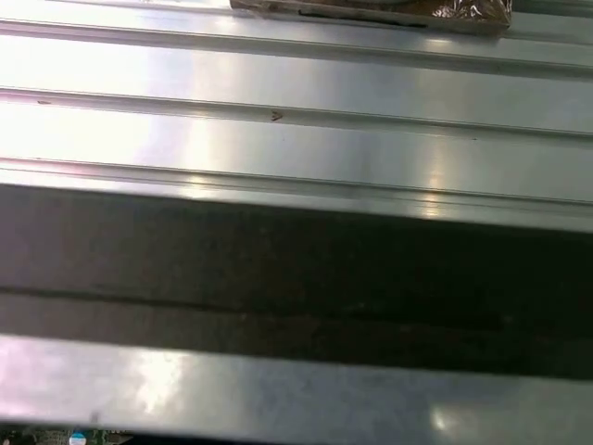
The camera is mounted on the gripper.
Input: Camera-to-spot at pixel (153, 31) range? No need to be exact.
Output: Around 210 mm.
Input: What's the depth to the spot at pixel (178, 90)? No need to be exact.
Output: Around 207 mm.
Input: How far is the spot at pixel (556, 127) from where the picture was taken? No need to be exact.
Output: Around 204 mm.
Input: What's the depth of the spot at pixel (49, 79) in this frame? No need to be exact.
Output: Around 207 mm.
Input: Camera distance of the spot at pixel (226, 129)? No need to be exact.
Output: Around 205 mm.
